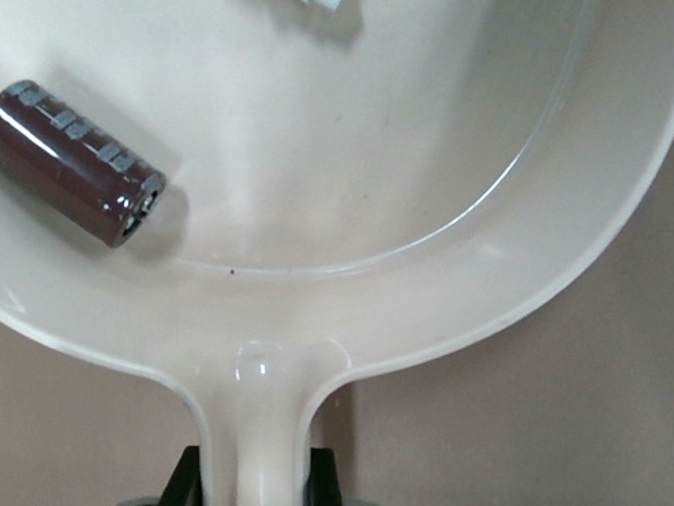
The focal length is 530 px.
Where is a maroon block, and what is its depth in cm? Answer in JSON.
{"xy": [70, 164], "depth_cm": 15.8}
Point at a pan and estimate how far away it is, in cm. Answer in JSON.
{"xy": [396, 171], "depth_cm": 17.3}
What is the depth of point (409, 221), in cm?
17.5
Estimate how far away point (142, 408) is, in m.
0.213
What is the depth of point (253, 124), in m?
0.173
